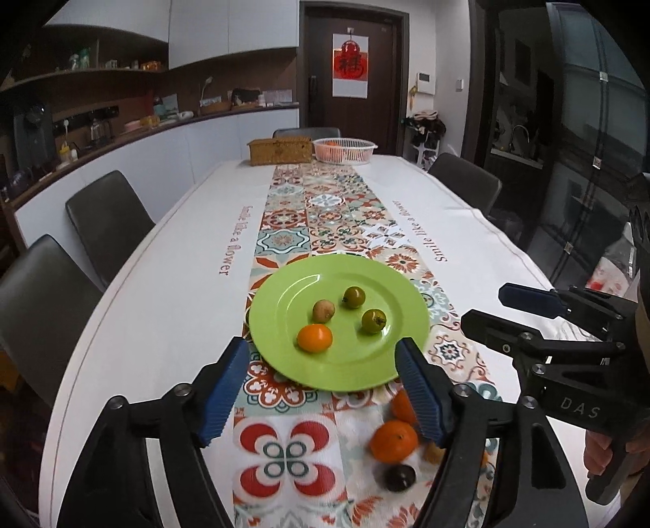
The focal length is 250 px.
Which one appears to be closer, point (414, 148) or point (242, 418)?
point (242, 418)

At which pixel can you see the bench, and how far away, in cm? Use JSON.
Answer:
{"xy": [171, 301], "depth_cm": 32.9}

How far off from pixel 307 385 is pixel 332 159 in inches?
34.47

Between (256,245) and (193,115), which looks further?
(193,115)

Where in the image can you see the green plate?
(390, 349)

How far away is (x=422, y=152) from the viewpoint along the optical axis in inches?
72.93

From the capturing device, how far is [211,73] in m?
1.408

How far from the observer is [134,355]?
0.248m

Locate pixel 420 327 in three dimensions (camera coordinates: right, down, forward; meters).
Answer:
(0.115, 0.060, 0.272)

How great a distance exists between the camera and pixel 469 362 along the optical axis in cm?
24.9

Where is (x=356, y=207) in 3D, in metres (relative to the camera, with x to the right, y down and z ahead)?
(0.080, -0.160, 0.571)

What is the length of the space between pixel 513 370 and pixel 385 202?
49.1cm

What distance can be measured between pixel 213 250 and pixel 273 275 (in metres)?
0.171

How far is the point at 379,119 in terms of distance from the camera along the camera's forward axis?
201.6 centimetres

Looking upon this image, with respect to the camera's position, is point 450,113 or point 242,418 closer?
point 242,418

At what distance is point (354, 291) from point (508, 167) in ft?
7.567

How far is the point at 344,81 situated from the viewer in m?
1.765

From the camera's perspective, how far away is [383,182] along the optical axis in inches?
29.29

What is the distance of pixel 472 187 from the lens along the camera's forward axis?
646 millimetres
